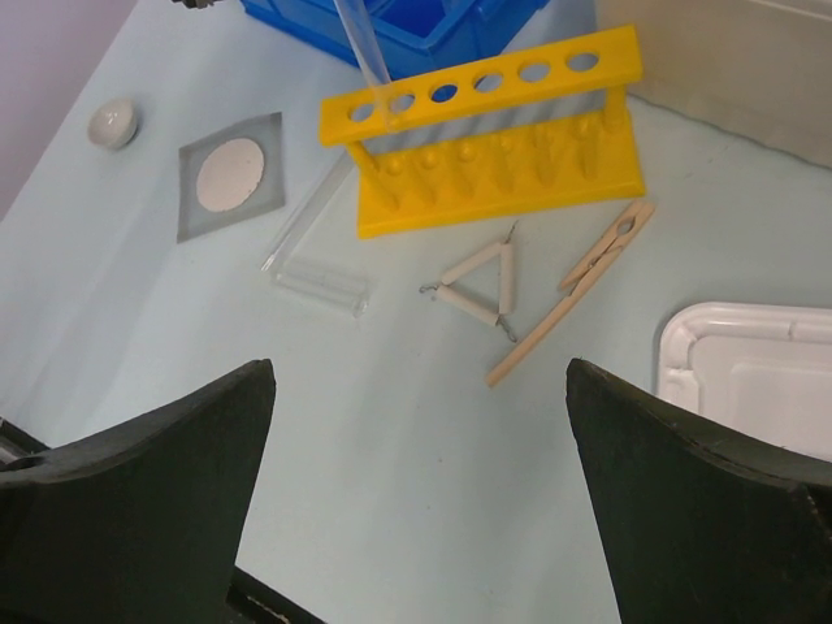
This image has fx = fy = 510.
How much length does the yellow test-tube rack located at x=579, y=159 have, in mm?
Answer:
About 213 millimetres.
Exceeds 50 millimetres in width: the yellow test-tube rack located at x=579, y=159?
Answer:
Yes.
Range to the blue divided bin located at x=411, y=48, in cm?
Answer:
That's 39.9 centimetres.
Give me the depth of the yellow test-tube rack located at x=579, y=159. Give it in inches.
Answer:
That's 15.6 inches.
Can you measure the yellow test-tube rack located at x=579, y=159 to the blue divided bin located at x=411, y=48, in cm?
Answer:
Looks like 15.8 centimetres.
